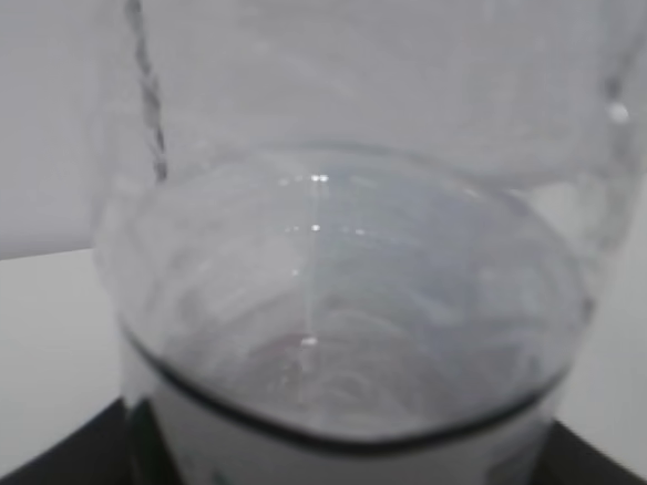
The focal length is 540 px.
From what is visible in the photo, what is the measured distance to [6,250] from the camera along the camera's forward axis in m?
0.305

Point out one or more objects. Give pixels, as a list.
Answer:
- bottle (342, 287)

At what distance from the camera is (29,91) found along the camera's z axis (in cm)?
26.4

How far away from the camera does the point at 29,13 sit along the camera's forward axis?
248 millimetres

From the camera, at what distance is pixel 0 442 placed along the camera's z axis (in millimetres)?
210
